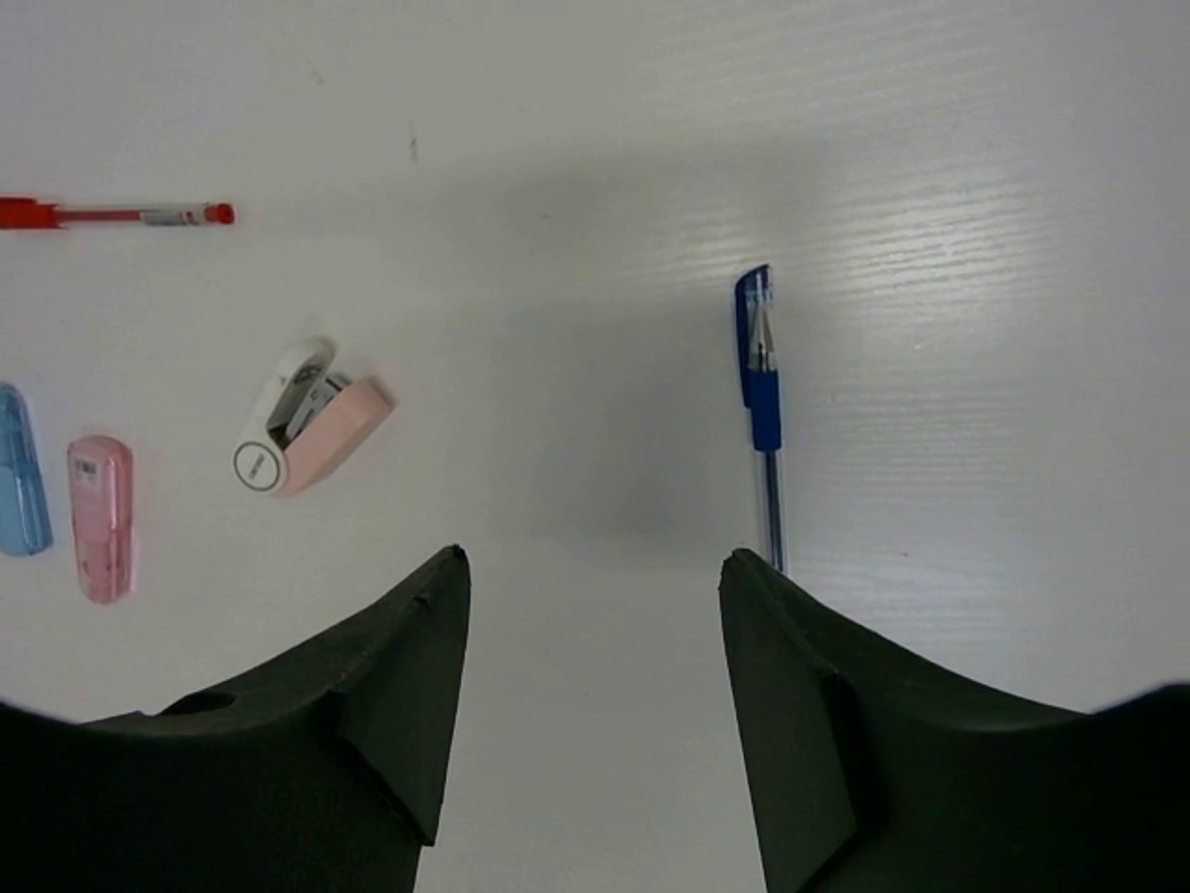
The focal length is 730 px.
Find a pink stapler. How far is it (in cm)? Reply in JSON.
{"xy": [311, 417], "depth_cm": 29.2}
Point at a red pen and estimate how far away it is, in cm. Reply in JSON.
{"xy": [199, 214], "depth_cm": 29.4}
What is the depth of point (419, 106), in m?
0.268
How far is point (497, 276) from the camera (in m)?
0.278
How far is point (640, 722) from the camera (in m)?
0.317
